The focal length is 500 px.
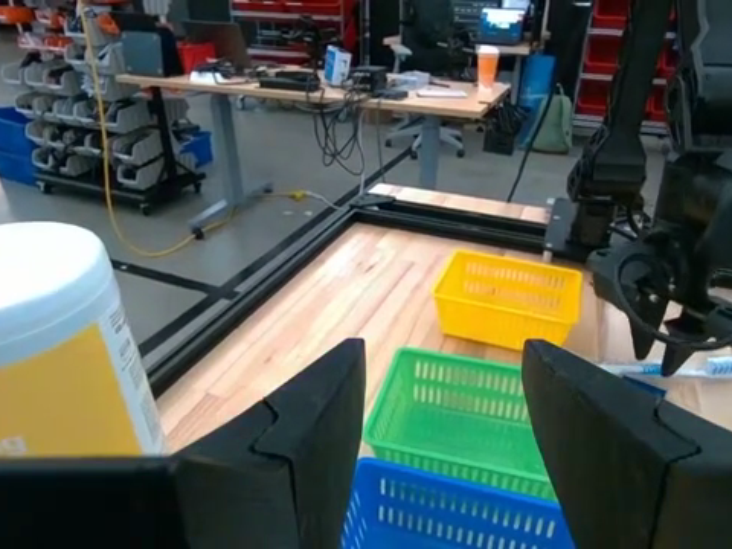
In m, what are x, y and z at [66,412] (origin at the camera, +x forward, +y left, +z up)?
(0.263, 0.154, -0.071)

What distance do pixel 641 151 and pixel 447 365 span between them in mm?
392

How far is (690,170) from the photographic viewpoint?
1.203ft

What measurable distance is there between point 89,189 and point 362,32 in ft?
9.109

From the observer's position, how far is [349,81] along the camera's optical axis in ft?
7.148

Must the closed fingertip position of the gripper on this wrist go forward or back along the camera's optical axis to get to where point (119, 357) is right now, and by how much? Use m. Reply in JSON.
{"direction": "forward", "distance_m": 0.178}

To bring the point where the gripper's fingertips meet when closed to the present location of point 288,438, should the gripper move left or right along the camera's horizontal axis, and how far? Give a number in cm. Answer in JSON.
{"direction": "left", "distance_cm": 2.8}

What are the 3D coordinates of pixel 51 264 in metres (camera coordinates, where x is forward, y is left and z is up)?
(0.263, 0.160, 0.005)

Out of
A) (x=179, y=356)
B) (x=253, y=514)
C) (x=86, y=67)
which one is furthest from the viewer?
(x=86, y=67)

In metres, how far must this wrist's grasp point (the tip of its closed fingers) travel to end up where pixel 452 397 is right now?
0.350

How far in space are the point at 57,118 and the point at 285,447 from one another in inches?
133.18

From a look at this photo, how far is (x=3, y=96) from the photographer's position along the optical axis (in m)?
4.507

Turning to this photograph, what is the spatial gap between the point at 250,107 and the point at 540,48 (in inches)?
115.17

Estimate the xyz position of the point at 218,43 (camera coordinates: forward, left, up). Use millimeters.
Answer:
(2597, 752, 1189)

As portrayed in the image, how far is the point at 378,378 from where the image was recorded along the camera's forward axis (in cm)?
49.0

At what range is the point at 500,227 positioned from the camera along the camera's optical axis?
0.766 meters

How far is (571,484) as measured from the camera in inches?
3.20

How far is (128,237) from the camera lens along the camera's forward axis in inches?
106.20

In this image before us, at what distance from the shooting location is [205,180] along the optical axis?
335.8 centimetres

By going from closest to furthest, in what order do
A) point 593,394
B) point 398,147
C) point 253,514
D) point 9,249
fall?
1. point 253,514
2. point 593,394
3. point 9,249
4. point 398,147

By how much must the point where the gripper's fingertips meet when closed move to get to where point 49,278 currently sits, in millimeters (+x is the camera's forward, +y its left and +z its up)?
(144, 173, 18)

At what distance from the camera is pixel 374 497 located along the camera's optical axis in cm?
34.1

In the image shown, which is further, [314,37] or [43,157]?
[43,157]

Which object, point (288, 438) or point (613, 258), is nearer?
point (288, 438)

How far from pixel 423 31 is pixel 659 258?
10.858ft

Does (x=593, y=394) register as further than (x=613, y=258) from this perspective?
No

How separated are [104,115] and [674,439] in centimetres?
305.7
